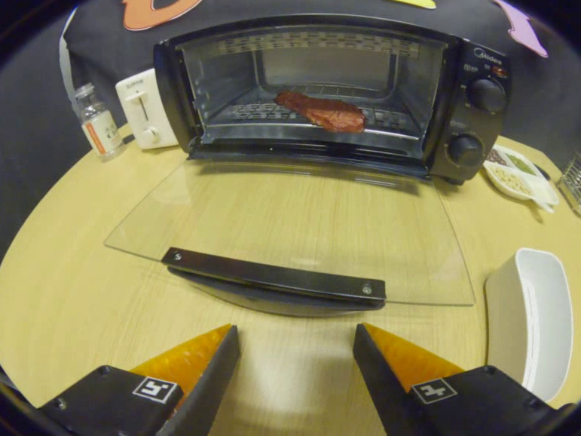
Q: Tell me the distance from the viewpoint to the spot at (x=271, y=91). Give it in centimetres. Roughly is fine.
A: 38
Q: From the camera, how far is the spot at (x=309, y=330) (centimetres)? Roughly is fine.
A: 14
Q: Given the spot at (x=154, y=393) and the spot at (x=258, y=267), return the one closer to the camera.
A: spot at (x=154, y=393)
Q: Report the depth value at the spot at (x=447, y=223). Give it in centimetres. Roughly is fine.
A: 20
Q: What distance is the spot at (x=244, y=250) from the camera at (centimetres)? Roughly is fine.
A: 19
